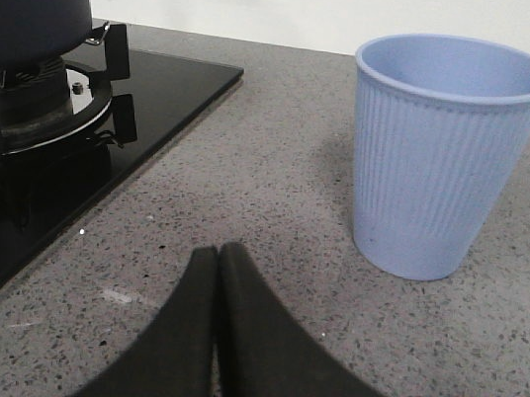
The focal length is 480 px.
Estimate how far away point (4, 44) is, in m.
0.307
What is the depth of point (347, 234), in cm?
27.7
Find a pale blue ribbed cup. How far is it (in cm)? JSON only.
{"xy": [445, 110], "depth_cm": 18.7}
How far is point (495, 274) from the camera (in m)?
0.252
